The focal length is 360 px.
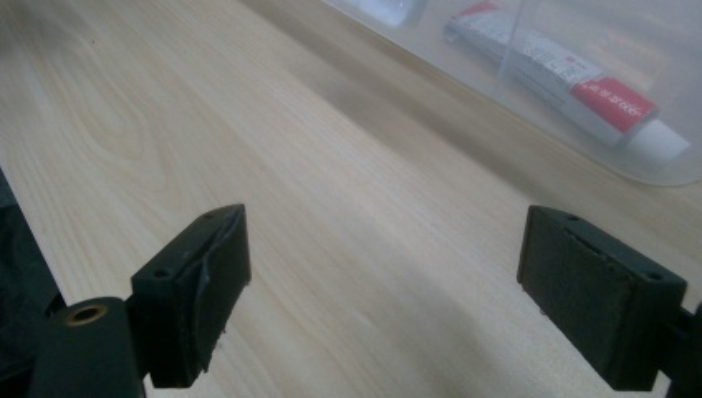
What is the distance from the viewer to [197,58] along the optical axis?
227 mm

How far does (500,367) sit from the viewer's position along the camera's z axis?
0.425 ft

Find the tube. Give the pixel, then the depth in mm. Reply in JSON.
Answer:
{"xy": [563, 75], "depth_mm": 162}

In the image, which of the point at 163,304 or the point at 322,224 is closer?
the point at 163,304

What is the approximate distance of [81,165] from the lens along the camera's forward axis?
0.199 meters

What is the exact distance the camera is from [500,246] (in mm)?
150

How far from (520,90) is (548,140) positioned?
0.031 m

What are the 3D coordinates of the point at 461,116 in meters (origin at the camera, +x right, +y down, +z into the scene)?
(0.056, -0.041, 0.182)

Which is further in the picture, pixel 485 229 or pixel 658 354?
pixel 485 229

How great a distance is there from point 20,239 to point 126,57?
127mm

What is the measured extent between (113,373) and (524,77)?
0.639ft

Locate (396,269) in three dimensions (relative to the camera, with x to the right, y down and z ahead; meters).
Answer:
(0.019, 0.030, 0.150)

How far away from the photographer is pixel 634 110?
0.477 ft

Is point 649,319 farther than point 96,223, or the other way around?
point 96,223

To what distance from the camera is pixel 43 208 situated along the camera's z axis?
189 mm

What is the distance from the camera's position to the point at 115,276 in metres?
0.166

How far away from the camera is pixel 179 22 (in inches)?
9.71

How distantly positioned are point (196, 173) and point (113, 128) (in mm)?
68
